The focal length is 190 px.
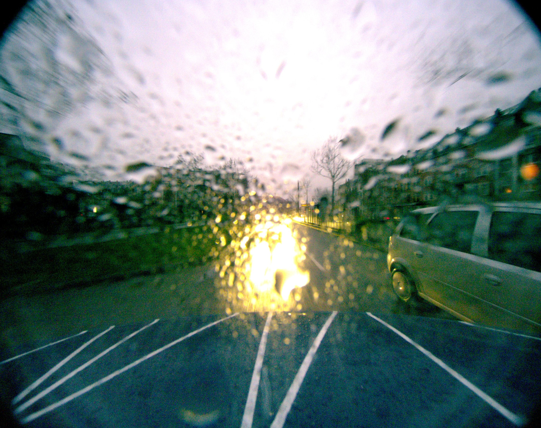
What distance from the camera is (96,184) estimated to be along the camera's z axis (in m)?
18.0

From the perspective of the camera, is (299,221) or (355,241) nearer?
(355,241)

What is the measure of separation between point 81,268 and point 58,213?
1591cm

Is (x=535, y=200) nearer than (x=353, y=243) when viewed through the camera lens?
No

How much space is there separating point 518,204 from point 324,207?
103ft

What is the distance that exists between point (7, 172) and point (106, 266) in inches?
1865

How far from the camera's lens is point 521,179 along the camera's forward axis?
27.8 metres

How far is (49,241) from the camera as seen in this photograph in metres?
9.18

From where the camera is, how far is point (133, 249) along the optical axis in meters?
7.76

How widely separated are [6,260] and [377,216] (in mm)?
34252

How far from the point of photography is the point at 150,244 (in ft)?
29.5

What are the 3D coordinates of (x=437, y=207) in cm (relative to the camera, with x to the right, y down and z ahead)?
(3777, -188, 4322)

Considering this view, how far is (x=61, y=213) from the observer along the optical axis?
15.3 meters

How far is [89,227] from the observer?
13036 millimetres

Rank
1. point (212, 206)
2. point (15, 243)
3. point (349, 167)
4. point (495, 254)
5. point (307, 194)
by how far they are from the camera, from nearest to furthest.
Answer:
point (495, 254) < point (15, 243) < point (349, 167) < point (307, 194) < point (212, 206)

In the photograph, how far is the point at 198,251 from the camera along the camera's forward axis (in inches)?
308

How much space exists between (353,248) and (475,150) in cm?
4491

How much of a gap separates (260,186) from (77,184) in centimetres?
2034

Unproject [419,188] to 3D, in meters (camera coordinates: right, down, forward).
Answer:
(37.73, -7.07, 48.55)

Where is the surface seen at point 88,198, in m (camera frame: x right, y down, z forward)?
(-17.14, -1.67, 17.77)

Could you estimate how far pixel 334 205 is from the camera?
1770cm

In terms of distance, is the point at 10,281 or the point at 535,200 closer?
the point at 10,281

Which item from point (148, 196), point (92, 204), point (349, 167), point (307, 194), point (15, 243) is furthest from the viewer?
point (307, 194)
